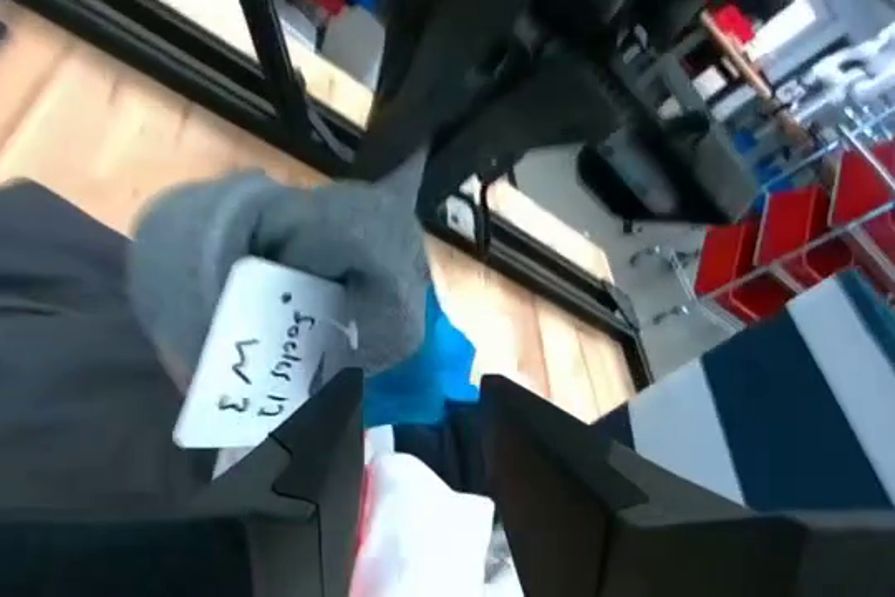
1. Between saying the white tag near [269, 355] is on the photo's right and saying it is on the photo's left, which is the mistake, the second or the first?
The first.
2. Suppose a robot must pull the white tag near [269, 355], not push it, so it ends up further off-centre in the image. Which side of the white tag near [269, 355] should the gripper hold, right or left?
Left.
